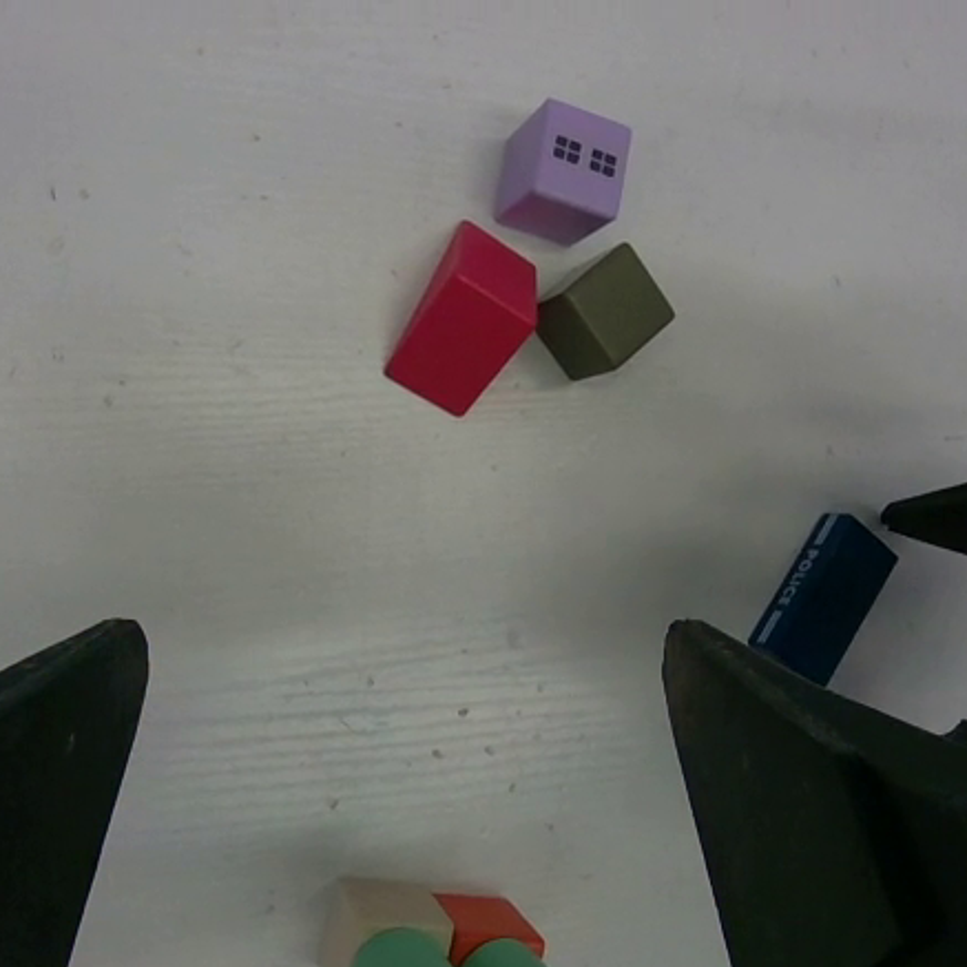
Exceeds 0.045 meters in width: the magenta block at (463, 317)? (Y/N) N.
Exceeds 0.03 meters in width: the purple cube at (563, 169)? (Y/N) Y.
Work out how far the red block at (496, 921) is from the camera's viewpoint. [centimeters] It's 26.5 centimeters away.
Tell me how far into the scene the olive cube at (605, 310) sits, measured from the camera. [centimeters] I'd say 26.2 centimeters.
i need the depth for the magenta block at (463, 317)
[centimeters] Close to 25.3 centimeters.
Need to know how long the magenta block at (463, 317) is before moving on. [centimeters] 5.4 centimeters or so.
